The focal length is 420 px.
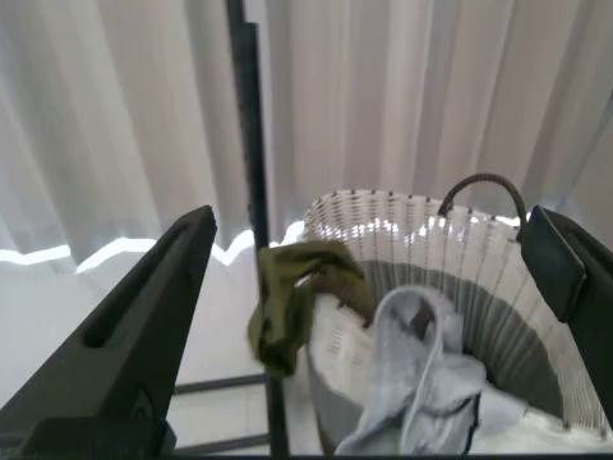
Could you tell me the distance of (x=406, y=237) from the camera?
74.3 centimetres

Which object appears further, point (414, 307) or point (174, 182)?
point (174, 182)

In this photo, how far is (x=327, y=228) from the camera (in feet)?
2.43

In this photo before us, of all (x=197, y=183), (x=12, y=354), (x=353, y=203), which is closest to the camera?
(x=353, y=203)

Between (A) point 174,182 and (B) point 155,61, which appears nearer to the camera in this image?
(B) point 155,61

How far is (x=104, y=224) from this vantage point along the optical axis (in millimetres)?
1278

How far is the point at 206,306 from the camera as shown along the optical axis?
1.11 metres

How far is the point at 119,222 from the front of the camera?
129.6cm

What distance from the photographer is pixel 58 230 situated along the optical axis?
4.134 ft

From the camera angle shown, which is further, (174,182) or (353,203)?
(174,182)

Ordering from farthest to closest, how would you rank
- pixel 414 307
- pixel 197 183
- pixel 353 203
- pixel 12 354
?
1. pixel 197 183
2. pixel 12 354
3. pixel 353 203
4. pixel 414 307

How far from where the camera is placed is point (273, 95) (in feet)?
3.54

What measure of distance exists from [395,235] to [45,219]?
3.421 feet

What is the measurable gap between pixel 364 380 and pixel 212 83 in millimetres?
861

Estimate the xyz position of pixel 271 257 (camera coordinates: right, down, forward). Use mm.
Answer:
(-39, 32, 483)

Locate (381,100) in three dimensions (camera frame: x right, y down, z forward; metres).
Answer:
(0.217, -0.371, 1.165)

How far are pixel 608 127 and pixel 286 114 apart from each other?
35.65 inches

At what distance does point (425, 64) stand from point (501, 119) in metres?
0.32

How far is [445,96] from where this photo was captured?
115.6cm

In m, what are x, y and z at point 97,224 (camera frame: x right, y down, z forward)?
(-0.613, -0.017, 1.269)

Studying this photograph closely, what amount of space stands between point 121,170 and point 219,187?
269 millimetres

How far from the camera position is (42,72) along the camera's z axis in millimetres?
1031
